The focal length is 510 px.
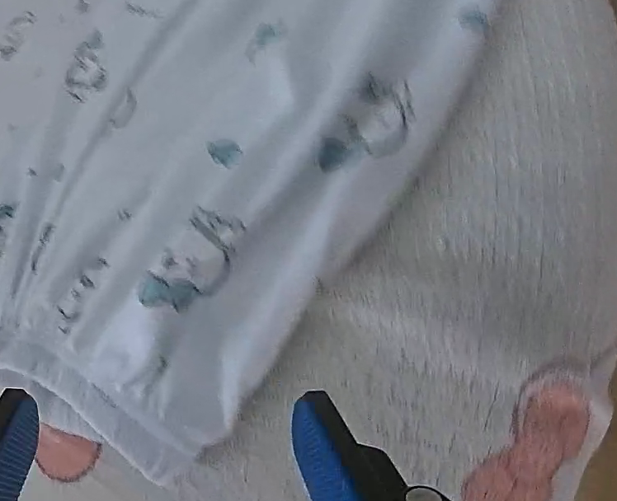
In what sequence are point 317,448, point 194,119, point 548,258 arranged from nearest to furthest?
1. point 317,448
2. point 548,258
3. point 194,119

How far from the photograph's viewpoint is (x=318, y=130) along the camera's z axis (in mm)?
164

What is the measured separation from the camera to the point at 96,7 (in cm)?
23.7

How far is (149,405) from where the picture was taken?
0.530 ft

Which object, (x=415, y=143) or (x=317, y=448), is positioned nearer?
(x=317, y=448)

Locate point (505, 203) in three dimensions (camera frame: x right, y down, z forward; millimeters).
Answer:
(61, -14, 146)

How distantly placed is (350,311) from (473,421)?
0.171 ft

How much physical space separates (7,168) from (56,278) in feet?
0.287

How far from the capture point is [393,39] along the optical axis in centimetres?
15.8

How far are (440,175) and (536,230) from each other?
34mm

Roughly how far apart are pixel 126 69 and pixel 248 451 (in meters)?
0.173

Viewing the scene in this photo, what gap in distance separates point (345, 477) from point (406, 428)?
0.215ft

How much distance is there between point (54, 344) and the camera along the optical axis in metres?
0.198

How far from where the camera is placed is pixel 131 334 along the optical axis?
167 mm

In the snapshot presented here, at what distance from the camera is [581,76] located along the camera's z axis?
0.469 feet

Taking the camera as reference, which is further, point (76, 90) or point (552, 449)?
point (76, 90)

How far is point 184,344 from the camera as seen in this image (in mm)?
165

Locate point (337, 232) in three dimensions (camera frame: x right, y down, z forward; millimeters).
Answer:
(9, -5, 157)

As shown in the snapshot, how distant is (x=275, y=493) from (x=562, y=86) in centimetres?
16.1

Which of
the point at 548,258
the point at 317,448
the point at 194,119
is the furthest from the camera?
the point at 194,119

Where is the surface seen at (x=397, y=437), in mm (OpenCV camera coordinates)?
(30, 56, 146)

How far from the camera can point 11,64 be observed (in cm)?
26.8
